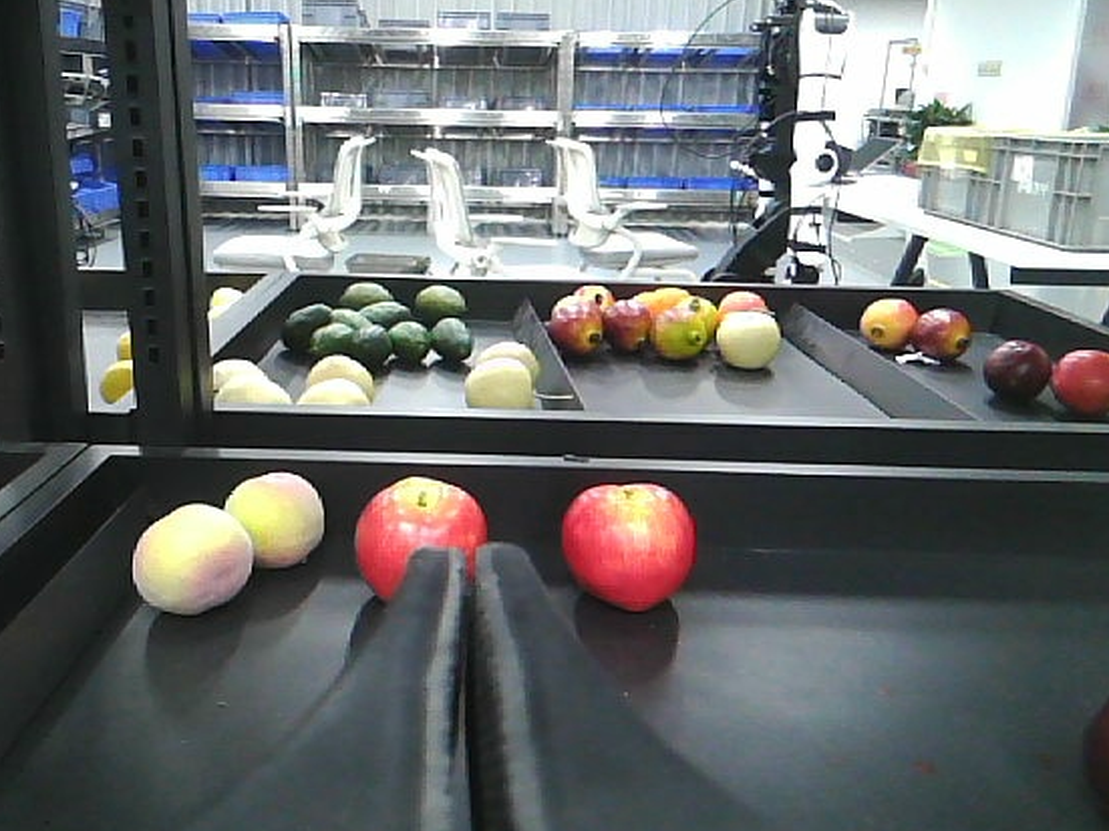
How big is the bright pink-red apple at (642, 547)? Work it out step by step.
Physical size: about 9.3 cm
Edge pixels: (564, 547), (695, 547)
Apparent size = 695 - 564 = 131 px
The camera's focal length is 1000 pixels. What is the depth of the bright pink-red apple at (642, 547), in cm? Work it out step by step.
Distance from the camera = focal length * physical size / apparent size = 1000 * 9.3 / 131 = 71.0 cm
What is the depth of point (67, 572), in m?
0.680
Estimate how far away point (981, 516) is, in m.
0.820
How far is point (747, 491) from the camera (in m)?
0.824
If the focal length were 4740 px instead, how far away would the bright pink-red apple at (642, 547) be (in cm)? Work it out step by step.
Distance from the camera = focal length * physical size / apparent size = 4740 * 9.3 / 131 = 336.5 cm
